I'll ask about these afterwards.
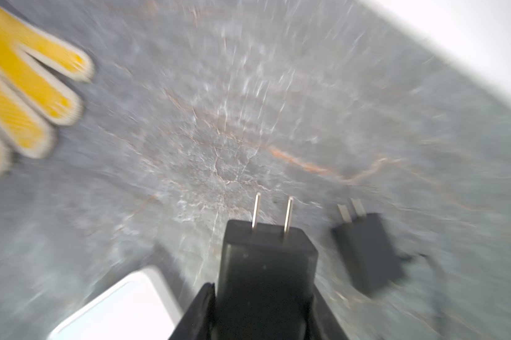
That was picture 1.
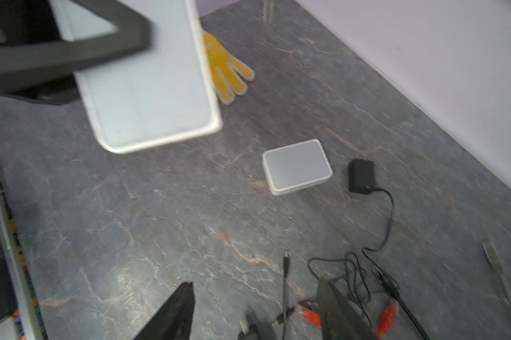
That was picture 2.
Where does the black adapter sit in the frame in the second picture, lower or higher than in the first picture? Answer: higher
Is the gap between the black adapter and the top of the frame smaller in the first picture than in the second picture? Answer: no
